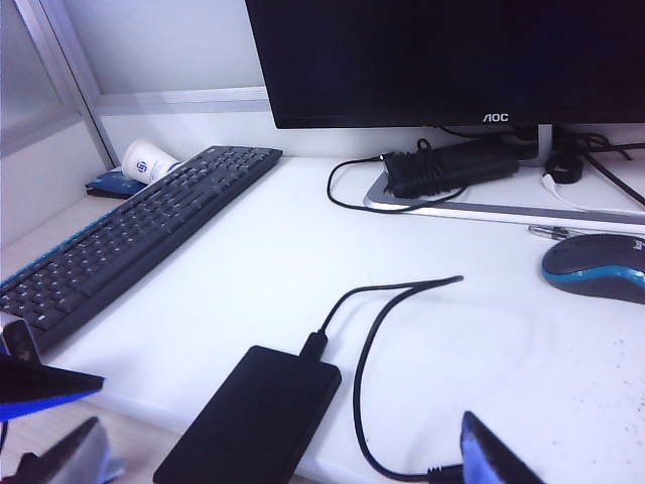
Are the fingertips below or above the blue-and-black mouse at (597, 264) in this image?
Below
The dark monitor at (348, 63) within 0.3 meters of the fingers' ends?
No
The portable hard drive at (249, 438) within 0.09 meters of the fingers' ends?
No
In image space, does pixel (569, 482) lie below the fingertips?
Yes
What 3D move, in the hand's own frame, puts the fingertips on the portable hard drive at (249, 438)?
Left by 0.045 meters; down by 0.183 meters; forward by 0.124 meters
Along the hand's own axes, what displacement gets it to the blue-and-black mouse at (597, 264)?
Right by 0.211 meters; down by 0.120 meters; forward by 0.235 meters
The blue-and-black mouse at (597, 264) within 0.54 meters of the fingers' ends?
Yes
